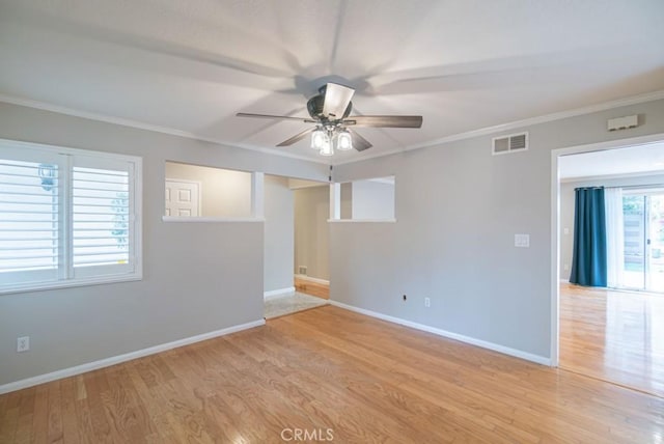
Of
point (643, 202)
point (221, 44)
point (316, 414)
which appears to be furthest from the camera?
point (643, 202)

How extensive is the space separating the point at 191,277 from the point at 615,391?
4.30 meters

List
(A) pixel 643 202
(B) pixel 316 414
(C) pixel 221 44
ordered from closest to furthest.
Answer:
(C) pixel 221 44
(B) pixel 316 414
(A) pixel 643 202

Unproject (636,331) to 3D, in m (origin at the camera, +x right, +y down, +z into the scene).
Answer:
(4.05, 1.46, 3.94)

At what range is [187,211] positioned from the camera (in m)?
4.91

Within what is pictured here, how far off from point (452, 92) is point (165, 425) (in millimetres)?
3314

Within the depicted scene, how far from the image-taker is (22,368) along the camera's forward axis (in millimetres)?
2572

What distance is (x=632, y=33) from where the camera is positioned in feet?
5.45

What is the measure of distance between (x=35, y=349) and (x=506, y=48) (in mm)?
4364

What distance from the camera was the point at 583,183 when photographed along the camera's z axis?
683 centimetres

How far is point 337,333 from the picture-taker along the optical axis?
3859 millimetres

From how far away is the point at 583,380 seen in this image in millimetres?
2705

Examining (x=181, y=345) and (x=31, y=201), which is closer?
(x=31, y=201)

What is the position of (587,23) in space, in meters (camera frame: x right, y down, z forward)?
(1.36, -1.06, 1.58)

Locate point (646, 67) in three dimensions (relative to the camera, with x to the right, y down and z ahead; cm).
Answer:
(216, -106, 204)

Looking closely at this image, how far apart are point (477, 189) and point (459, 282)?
115cm

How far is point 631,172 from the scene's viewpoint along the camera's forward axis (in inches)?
239

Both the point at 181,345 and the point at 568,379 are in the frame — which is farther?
the point at 181,345

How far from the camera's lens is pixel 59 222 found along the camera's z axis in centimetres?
272

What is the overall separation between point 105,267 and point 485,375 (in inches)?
151

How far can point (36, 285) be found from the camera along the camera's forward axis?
103 inches

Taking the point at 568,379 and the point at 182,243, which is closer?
the point at 568,379

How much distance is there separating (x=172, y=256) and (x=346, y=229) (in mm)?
2644
